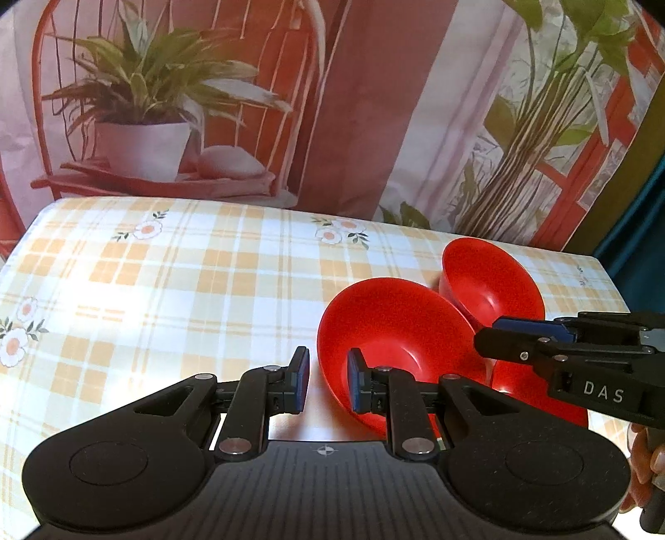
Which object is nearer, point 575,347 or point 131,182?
point 575,347

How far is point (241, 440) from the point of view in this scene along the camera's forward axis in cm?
6.1

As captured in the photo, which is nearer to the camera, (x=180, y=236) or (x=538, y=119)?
(x=180, y=236)

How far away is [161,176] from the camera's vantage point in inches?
14.37

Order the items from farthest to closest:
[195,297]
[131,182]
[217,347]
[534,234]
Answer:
[534,234] > [131,182] > [195,297] > [217,347]

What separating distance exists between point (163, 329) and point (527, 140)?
1.583 ft

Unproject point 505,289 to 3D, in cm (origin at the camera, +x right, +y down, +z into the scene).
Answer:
(18.8, 0.9, 28.7)

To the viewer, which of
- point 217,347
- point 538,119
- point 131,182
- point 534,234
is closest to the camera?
point 217,347

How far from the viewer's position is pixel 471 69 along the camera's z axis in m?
0.272

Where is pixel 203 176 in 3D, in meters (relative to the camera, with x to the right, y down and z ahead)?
(-0.165, -0.140, 0.378)

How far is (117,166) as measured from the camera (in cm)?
34.5

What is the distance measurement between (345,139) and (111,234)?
29.3 cm

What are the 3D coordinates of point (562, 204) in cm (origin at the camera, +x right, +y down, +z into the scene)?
(40.5, -13.0, 40.7)

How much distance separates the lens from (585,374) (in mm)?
98

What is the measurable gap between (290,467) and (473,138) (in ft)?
1.379

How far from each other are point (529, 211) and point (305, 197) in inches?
14.26

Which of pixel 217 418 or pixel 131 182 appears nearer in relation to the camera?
pixel 217 418

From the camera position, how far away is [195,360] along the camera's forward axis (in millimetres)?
205

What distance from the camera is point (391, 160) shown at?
0.382 m

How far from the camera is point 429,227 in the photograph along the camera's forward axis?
46.5 centimetres

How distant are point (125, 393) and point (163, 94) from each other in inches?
12.67

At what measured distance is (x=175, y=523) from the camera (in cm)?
3.5

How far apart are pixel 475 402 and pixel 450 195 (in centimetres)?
40.0
